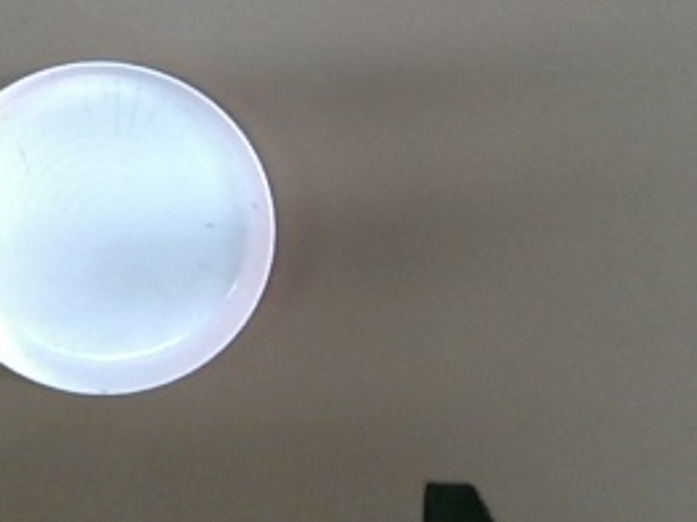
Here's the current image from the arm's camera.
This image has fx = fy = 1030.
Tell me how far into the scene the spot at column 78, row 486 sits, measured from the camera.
60.0 centimeters.

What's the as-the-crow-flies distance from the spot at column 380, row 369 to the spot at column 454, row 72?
17.4 centimeters.

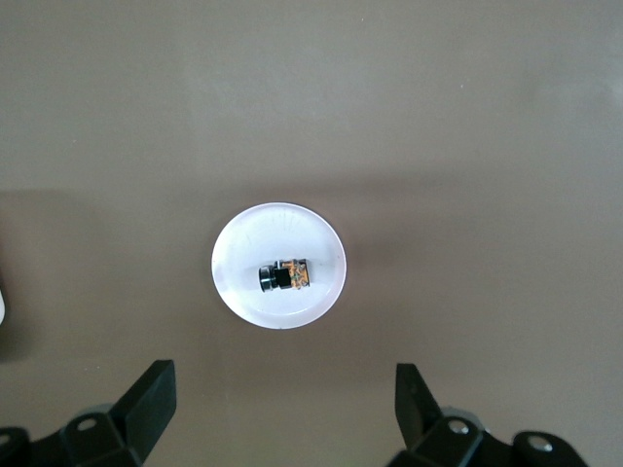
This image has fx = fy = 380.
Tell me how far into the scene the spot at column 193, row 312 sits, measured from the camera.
55.5 centimeters.

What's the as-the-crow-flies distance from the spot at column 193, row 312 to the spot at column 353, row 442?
33.9 centimeters.

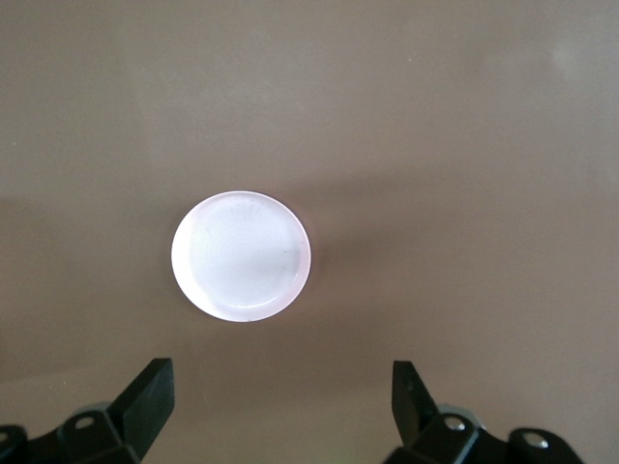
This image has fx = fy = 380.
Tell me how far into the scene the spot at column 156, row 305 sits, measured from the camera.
52.7 centimeters.

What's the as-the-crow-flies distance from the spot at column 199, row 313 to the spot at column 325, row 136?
30.4 centimeters.

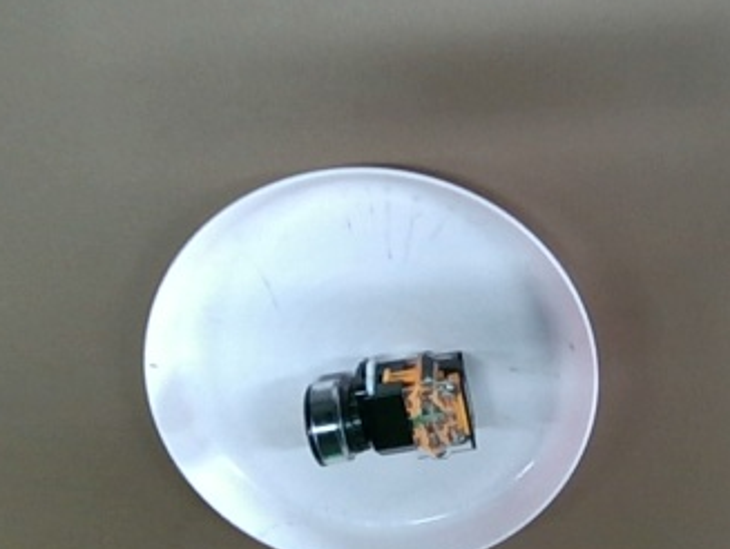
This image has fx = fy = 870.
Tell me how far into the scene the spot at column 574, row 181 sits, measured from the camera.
33.5 centimeters.

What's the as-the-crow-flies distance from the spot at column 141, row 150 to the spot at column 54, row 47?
4.7 centimeters.

